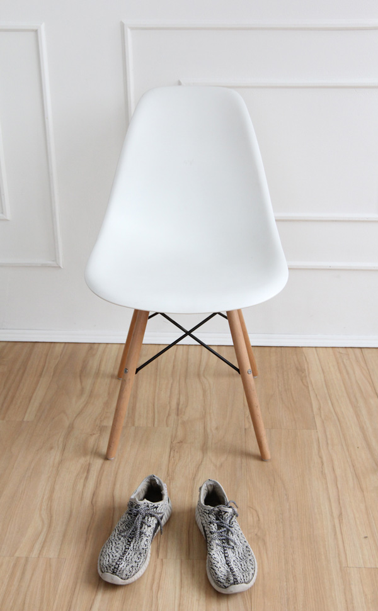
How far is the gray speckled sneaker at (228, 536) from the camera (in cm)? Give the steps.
Edge pixels: (214, 480), (237, 593)
True span parallel to the image plane ~ 23.5 cm
Span in pixels = sqrt((237 - 214)**2 + (593 - 480)**2) = 115 px
Focal length ~ 530 px
Distance from the camera = focal length * true span / span in pixels = 530 * 23.5 / 115 = 108.3 cm
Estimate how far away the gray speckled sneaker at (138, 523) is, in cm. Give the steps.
Edge pixels: (160, 479), (108, 583)
True span parallel to the image plane ~ 23.9 cm
Span in pixels = sqrt((160 - 108)**2 + (583 - 479)**2) = 116 px
Distance from the camera = focal length * true span / span in pixels = 530 * 23.9 / 116 = 109.2 cm
